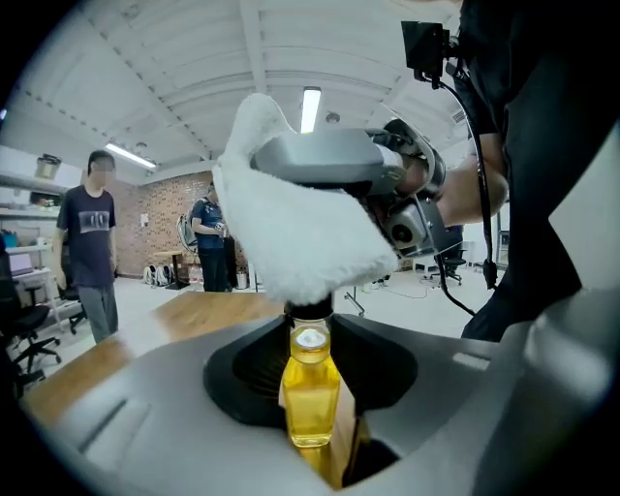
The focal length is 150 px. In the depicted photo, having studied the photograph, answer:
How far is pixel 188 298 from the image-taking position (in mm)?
449

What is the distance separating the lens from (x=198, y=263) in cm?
228.3

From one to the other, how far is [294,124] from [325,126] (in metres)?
0.571

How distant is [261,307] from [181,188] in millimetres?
3808

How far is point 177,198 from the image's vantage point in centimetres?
255.1

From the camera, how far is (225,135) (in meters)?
2.177

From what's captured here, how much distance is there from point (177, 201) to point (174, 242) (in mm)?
919

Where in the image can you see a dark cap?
(311,313)

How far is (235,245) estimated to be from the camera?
2802mm

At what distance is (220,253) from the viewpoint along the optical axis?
169.8 cm

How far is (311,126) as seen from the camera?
1744 millimetres

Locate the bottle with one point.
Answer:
(311, 399)

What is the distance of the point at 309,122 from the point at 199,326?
2364mm

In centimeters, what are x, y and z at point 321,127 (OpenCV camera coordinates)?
(19.3, -223.6, 229.1)

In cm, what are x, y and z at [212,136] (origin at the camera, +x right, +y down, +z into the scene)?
(-189.2, -214.2, 211.1)

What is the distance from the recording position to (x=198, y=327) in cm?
29.8
